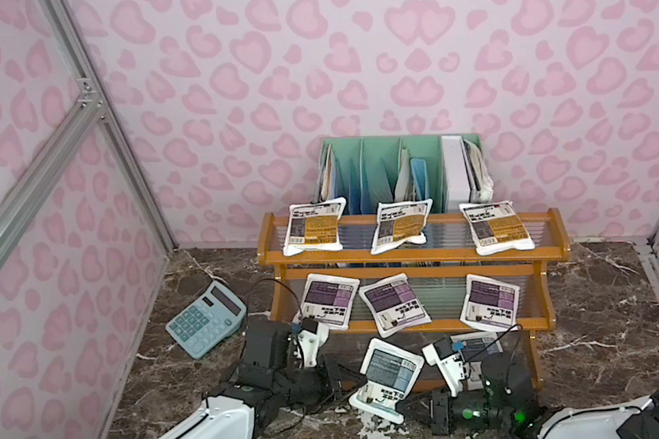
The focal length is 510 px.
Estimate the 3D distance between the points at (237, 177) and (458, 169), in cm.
49.1
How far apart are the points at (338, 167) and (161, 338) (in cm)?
51.9
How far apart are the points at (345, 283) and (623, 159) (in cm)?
66.8
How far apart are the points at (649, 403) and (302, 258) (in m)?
0.52
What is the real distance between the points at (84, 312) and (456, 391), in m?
0.70
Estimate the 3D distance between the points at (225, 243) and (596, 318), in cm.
88.6
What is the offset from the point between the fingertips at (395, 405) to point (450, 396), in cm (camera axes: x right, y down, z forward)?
8.5, -2.7, -5.7
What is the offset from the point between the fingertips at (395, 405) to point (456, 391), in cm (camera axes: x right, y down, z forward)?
9.6, -3.4, -4.8
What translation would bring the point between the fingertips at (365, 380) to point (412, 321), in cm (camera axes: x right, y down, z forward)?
8.1, -9.9, 1.9
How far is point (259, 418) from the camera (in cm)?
65.6
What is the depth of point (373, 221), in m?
0.84
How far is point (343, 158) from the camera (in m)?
1.09
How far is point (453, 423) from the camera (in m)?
0.80
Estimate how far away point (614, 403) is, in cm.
96.5
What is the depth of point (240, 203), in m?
1.19
